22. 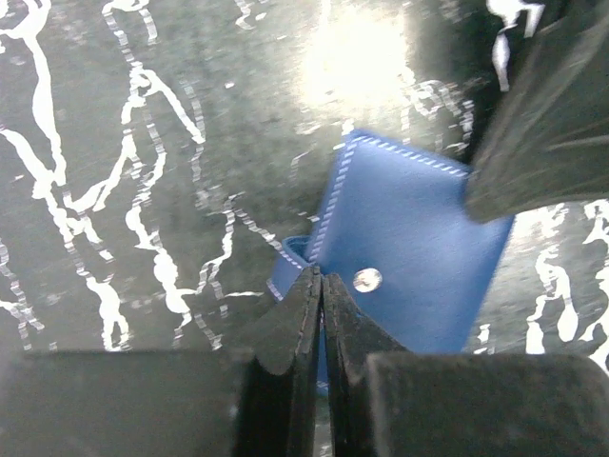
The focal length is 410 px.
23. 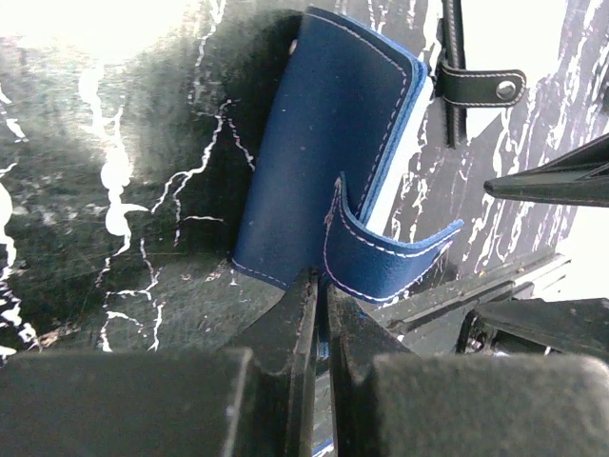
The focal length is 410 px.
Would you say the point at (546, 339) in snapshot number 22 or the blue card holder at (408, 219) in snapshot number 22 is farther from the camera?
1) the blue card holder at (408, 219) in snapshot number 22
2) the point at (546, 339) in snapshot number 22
2)
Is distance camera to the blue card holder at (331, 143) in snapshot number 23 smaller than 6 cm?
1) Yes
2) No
2)
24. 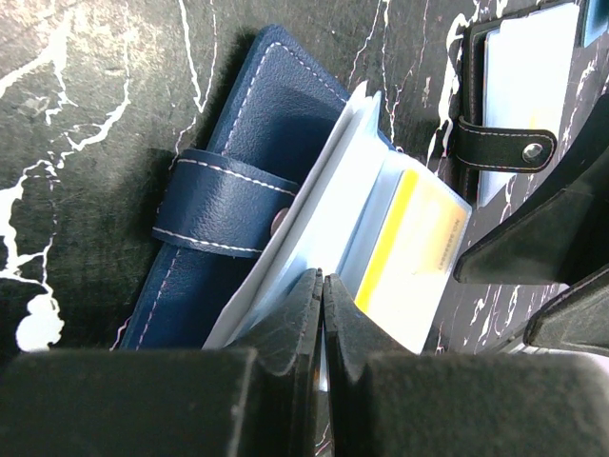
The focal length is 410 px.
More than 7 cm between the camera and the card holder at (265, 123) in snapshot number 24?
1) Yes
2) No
1)
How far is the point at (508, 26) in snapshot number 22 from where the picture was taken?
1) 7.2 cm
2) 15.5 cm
2)
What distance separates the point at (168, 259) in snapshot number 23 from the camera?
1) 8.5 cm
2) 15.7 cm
2)
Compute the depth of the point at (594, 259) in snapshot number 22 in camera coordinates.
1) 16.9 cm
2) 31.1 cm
1)
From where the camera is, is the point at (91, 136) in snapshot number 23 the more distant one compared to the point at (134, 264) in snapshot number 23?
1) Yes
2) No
2)
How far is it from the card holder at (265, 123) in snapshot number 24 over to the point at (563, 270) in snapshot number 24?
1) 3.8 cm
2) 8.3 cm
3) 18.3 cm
3)
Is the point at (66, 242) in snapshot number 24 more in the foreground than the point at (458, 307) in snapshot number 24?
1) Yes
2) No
1)
